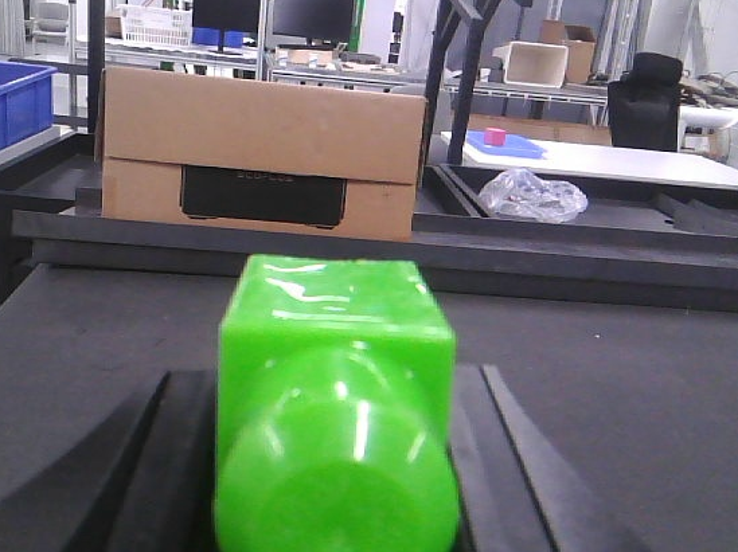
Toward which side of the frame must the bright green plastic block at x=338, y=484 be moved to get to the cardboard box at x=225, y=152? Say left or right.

left

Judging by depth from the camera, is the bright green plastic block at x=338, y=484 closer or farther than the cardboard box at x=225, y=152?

closer

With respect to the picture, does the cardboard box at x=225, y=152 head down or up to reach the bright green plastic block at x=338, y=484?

down

